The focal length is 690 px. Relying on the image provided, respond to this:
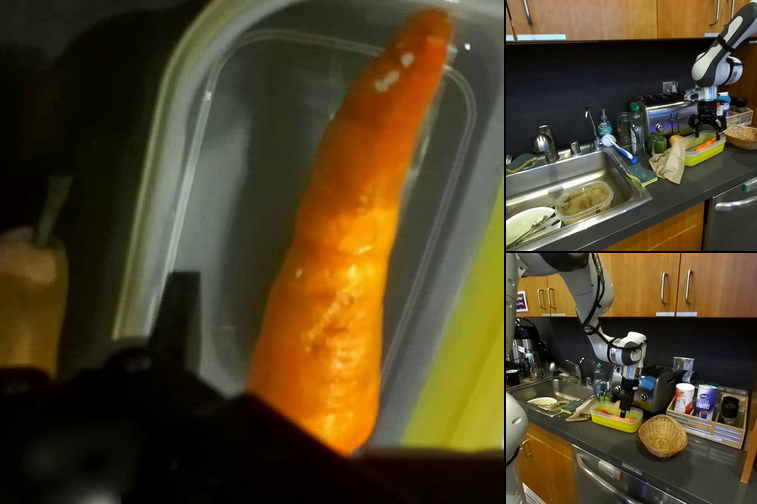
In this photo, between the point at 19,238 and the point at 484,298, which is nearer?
the point at 19,238

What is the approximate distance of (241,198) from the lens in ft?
0.698

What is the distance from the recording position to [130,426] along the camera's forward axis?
4.28 inches

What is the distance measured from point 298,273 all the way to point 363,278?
0.058ft

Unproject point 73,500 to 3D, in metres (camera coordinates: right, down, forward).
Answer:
(-0.030, 0.041, 0.116)

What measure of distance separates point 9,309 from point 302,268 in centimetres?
7.5

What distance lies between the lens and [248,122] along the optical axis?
0.661 feet

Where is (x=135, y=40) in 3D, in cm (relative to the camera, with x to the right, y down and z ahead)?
(-3.2, -5.8, 18.6)

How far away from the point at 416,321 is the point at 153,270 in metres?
0.096

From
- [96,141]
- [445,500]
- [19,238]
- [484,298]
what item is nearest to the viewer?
[445,500]

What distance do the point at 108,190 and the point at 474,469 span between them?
0.139 meters

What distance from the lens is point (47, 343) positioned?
17.2cm

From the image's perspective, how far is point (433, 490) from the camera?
90mm

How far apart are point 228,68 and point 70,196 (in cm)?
5.9

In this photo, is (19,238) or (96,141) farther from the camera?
(96,141)

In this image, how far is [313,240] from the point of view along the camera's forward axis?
182 mm

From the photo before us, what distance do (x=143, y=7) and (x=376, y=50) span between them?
67 millimetres

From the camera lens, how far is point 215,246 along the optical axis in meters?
0.219

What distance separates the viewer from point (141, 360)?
0.117m

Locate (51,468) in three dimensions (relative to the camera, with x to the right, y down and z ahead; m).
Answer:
(-0.032, 0.034, 0.111)

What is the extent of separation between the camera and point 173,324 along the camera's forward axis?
0.133 meters

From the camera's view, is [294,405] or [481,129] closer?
[294,405]

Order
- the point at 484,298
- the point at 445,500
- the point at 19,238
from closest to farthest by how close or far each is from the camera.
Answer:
the point at 445,500, the point at 19,238, the point at 484,298
